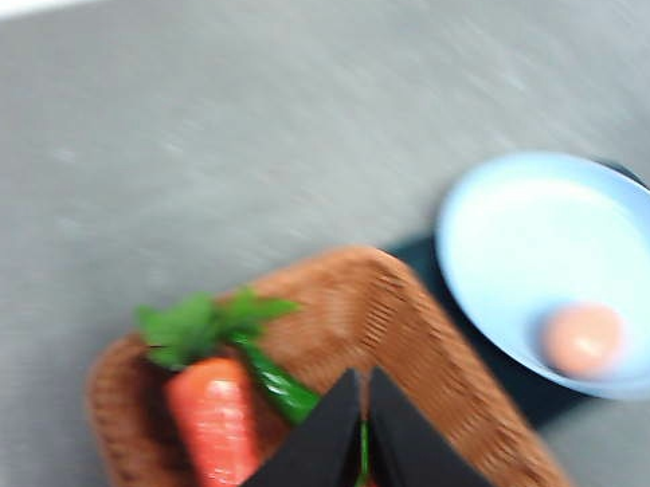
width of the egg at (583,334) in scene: 0.052 meters.
